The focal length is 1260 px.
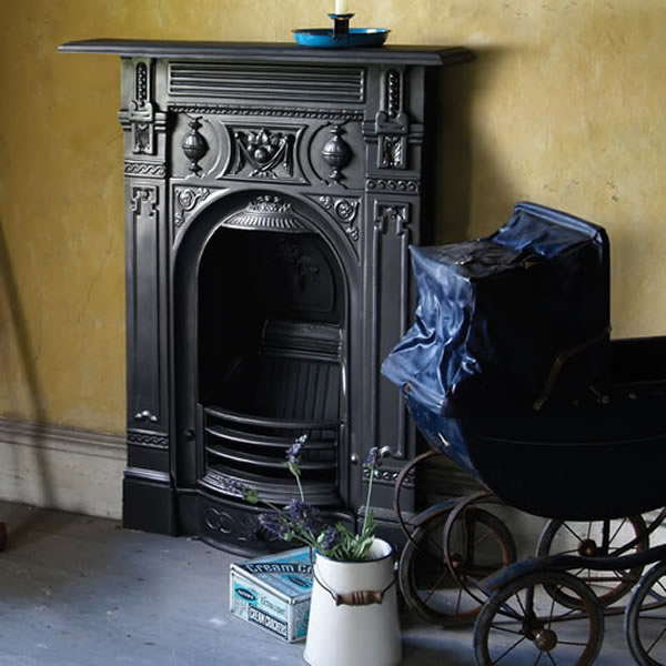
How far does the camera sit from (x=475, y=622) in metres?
3.34

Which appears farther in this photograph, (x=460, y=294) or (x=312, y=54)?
(x=312, y=54)

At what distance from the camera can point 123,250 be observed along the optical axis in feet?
13.6

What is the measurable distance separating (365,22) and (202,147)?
2.02ft

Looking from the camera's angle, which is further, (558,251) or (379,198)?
(379,198)

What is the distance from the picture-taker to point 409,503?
12.4ft

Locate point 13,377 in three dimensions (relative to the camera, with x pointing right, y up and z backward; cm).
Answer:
(-112, -16, -443)

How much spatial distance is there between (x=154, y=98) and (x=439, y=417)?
4.72 feet

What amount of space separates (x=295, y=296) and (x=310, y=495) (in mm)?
649

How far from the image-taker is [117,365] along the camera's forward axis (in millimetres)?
4266

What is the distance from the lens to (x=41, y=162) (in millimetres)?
4215

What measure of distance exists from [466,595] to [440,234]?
3.54 ft

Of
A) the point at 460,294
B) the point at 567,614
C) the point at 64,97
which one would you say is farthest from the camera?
the point at 64,97

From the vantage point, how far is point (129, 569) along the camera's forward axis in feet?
12.8

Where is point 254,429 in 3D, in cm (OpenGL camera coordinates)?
(-26, -31, -412)

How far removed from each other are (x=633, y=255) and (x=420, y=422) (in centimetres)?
84

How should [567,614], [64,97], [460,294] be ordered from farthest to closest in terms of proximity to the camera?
[64,97]
[567,614]
[460,294]

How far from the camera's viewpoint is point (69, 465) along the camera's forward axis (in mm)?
4375

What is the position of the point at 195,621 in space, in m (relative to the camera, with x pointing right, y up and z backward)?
(-0.39, -0.81, -3.57)

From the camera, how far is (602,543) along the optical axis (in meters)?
3.49

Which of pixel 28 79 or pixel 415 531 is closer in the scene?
pixel 415 531

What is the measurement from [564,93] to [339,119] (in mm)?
645

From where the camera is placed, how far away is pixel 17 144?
424 cm
